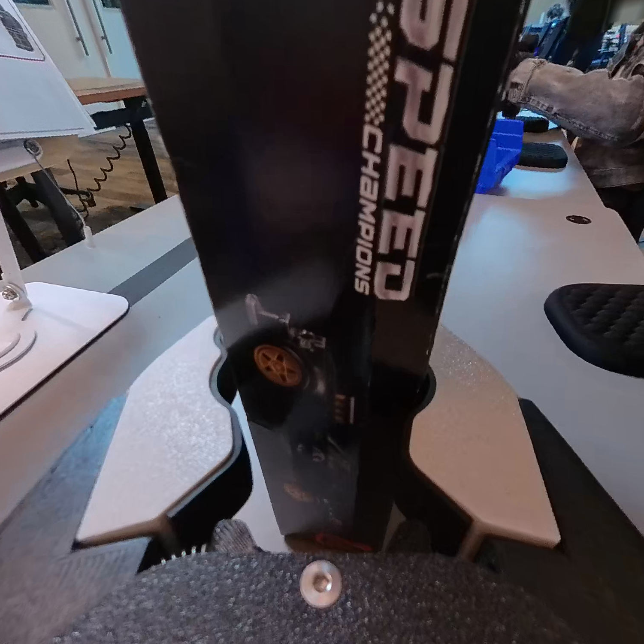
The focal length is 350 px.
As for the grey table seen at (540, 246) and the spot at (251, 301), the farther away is the grey table seen at (540, 246).
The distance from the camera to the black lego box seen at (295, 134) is 57 millimeters.
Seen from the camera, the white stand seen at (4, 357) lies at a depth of 317 millimeters.
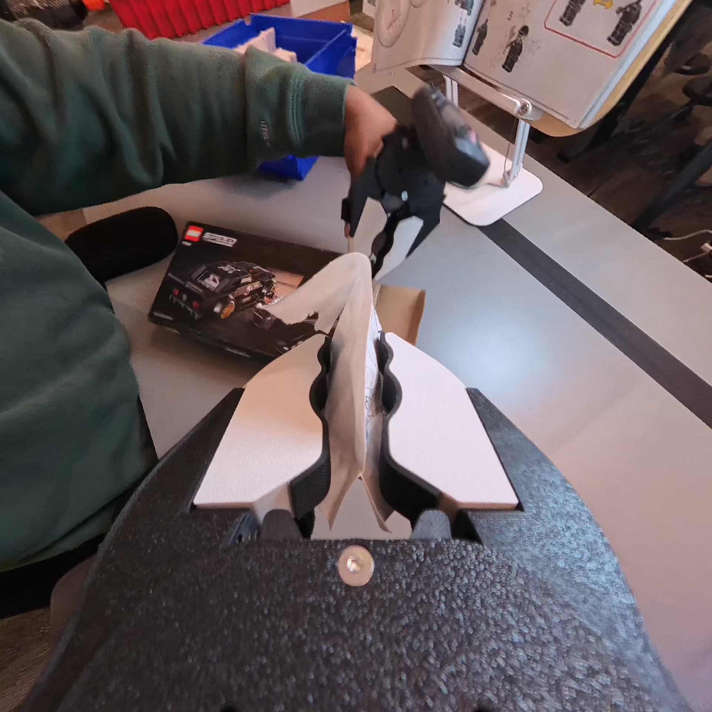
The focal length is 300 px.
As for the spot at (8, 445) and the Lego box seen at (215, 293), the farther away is the Lego box seen at (215, 293).
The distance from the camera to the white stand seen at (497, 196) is 511 millimeters.
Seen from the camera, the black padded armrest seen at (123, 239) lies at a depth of 492 millimeters.
